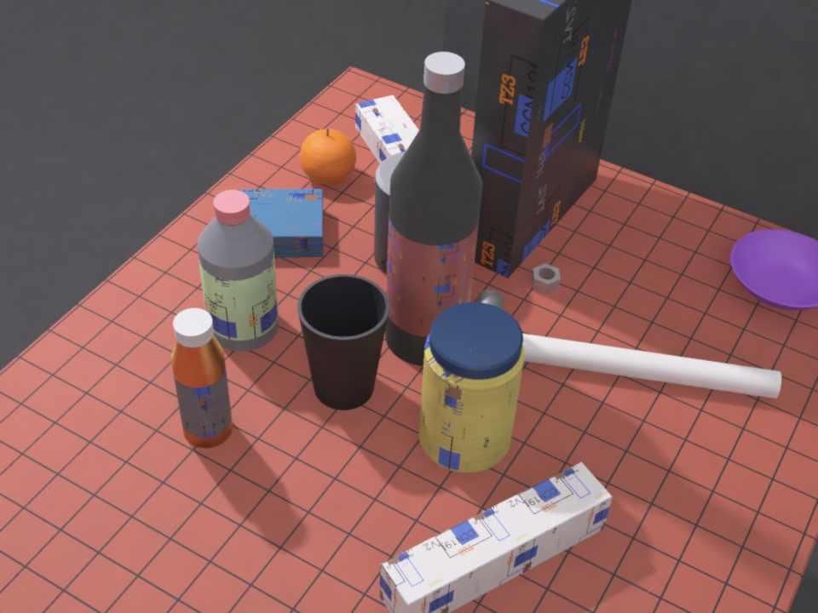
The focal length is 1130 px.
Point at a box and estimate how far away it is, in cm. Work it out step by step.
Pixel: (496, 544)
Opposite edges: (385, 603), (607, 490)
Size in pixels = √((607 - 385)² + (603 - 490)²) = 249 px
Physical size ≈ 19.4 cm
Depth = focal length · physical size / size in pixels = 1130 · 19.4 / 249 = 88.0 cm
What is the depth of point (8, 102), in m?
2.418
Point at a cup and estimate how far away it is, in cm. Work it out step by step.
Pixel: (343, 358)
Opposite edges: (343, 274), (343, 409)
Size in pixels = 409 - 274 = 135 px
Physical size ≈ 12.0 cm
Depth = focal length · physical size / size in pixels = 1130 · 12.0 / 135 = 100.4 cm
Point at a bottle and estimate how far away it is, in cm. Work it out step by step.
Pixel: (239, 275)
Opposite edges: (201, 273), (274, 267)
Size in pixels = √((274 - 201)² + (273 - 267)²) = 73 px
Physical size ≈ 6.3 cm
Depth = focal length · physical size / size in pixels = 1130 · 6.3 / 73 = 97.5 cm
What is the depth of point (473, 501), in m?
0.934
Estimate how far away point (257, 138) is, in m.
2.363
